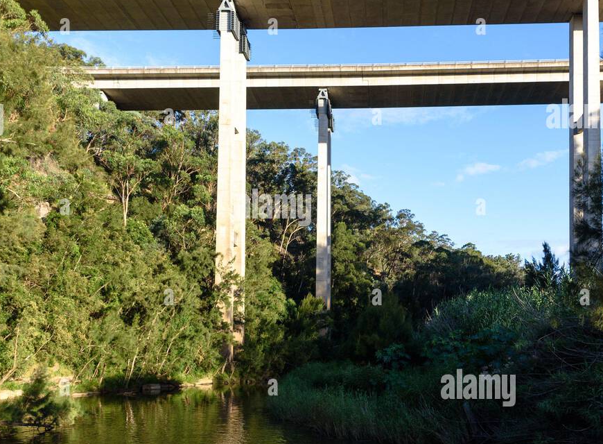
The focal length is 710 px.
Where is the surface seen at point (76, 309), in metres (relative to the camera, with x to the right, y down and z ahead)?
(-8.24, 3.21, 25.58)

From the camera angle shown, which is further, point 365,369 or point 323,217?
point 323,217

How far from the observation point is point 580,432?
40.8ft

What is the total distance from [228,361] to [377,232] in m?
26.4

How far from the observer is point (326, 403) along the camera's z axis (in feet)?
61.4

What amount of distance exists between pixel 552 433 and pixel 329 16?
23.3 metres

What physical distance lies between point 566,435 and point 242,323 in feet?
66.0

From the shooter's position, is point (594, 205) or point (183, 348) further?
point (183, 348)

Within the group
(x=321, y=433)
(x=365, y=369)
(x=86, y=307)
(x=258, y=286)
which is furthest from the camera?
(x=258, y=286)

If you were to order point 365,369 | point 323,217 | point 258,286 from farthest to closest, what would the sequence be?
1. point 323,217
2. point 258,286
3. point 365,369

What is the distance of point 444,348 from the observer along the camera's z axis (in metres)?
17.8

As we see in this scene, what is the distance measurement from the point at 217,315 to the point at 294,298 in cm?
1571

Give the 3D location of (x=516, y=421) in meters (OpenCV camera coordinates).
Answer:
(4.10, 3.82, 13.66)

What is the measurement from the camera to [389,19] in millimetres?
32120

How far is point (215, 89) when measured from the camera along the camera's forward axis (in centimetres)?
3797

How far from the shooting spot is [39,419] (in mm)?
17800

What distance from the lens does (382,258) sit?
55.0 meters

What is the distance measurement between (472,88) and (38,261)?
957 inches

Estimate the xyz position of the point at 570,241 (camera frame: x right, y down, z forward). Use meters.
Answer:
(10.45, 0.78, 27.99)

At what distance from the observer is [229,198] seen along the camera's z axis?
103 feet

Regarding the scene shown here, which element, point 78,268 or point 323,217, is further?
point 323,217

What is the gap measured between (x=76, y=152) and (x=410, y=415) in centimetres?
1125

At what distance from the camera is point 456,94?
129 ft
